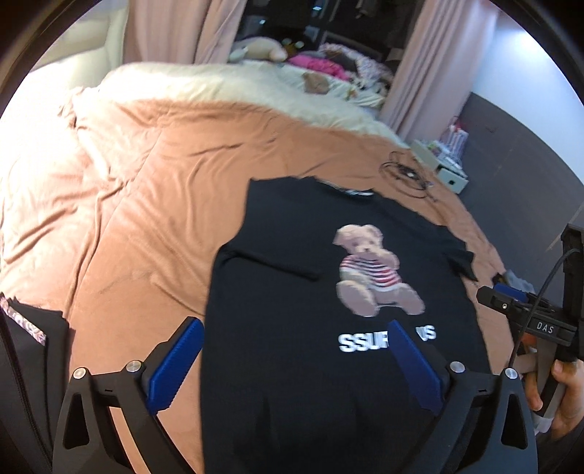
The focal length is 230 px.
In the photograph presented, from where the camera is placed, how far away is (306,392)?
0.789 ft

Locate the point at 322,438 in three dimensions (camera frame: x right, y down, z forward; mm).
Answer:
(35, 227, 202)

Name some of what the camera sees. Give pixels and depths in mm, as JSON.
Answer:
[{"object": "brown quilted bed cover", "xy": [145, 190], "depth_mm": 397}]

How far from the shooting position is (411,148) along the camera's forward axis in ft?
4.79

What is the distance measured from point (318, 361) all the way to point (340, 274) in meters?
0.16

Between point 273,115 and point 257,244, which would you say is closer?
point 257,244

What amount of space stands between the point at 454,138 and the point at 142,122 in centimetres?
199.2

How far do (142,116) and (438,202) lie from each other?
1.11 metres

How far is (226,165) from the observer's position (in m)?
0.52

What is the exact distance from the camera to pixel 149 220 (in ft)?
1.15

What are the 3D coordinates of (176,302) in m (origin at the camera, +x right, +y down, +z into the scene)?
(-0.163, 0.070, 0.276)

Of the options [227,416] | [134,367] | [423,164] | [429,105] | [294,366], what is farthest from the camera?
[429,105]

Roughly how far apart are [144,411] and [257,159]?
603 mm

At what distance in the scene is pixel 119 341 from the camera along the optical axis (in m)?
0.21

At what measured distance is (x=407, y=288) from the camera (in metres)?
0.40

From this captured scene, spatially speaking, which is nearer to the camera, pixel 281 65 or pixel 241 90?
pixel 241 90

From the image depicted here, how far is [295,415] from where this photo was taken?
21.8 centimetres

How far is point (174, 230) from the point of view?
13.92 inches
